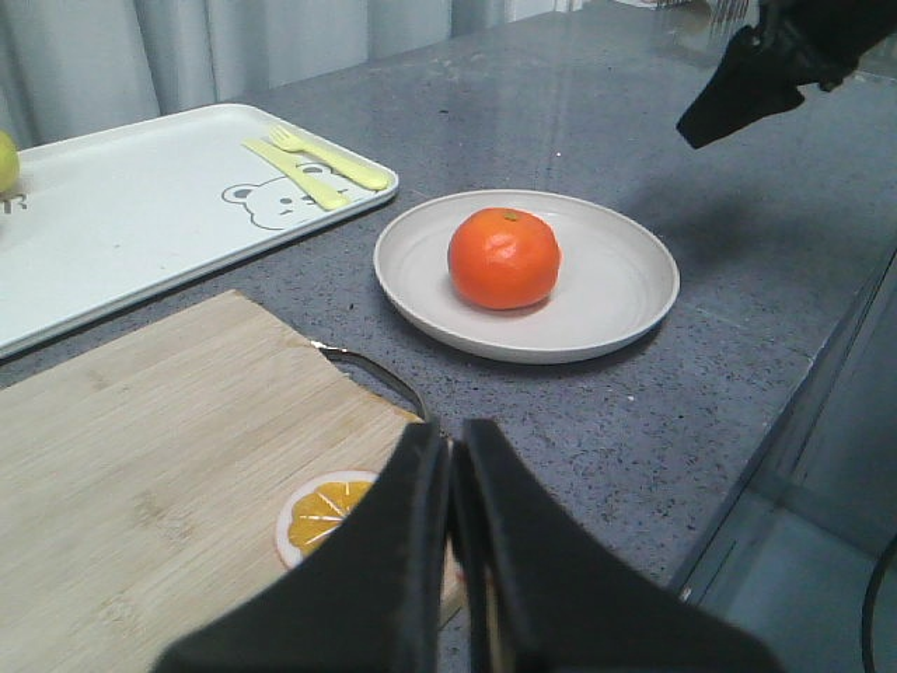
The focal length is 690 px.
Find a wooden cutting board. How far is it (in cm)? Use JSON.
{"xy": [157, 452], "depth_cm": 32.2}
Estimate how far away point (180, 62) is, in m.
0.717
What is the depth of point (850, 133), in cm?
73.5
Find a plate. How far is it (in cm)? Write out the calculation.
Position in the image: (614, 290)
Opposite edges: (375, 263), (677, 290)
Apparent size = √((677 - 375)² + (290 - 263)²) = 303 px
True size ≈ 19.4 cm
Distance = focal length × true size / apparent size = 690 × 19.4 / 303 = 44.2 cm
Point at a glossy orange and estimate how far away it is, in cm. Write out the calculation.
Position in the image: (502, 248)
Opposite edges: (449, 258), (561, 258)
Apparent size = 561 - 449 = 112 px
True size ≈ 7.1 cm
Distance = focal length × true size / apparent size = 690 × 7.1 / 112 = 43.7 cm
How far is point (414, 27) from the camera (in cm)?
98.3
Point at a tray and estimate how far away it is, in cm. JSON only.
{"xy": [122, 213], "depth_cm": 53.2}
